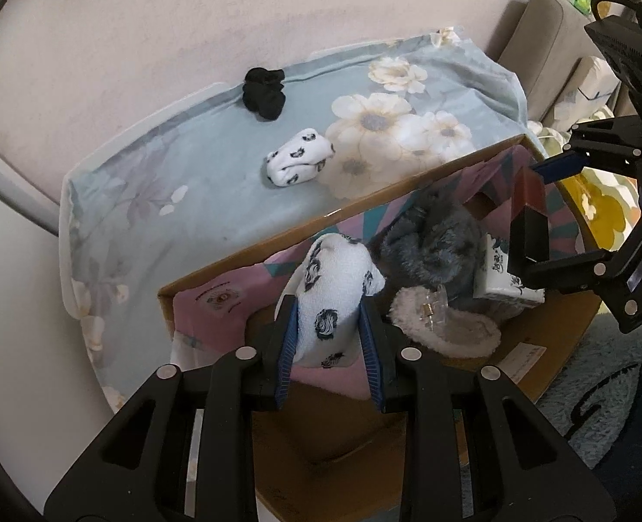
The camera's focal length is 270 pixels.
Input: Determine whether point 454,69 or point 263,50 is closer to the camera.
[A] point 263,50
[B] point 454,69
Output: A
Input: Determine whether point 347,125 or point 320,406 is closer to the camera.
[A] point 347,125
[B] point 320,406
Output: B
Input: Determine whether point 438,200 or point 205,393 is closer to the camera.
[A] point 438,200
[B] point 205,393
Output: B
